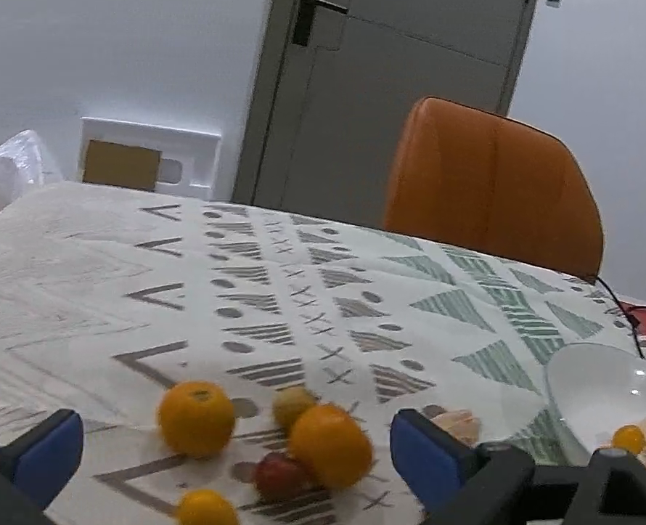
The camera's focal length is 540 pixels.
Input: how far away is pixel column 321, row 33 from the camera in this shot
Output: 1.63 m
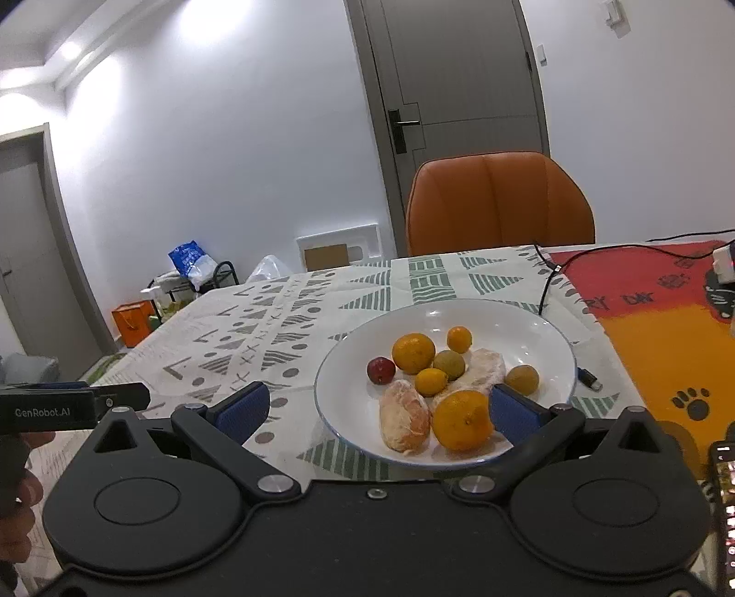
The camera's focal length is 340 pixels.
Input: how far away is pixel column 590, row 390 from the camera in this shot
Output: 0.24 m
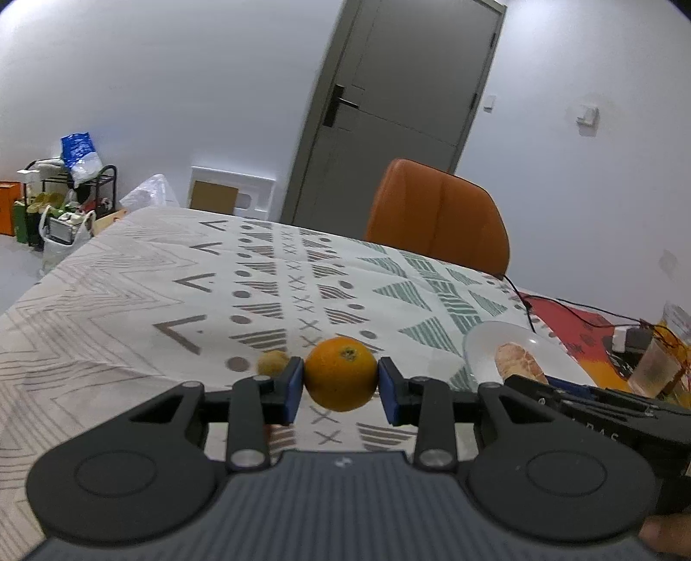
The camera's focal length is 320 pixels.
Input: how far away is pixel column 182, row 269 from the camera in this shot
Output: 0.32 m
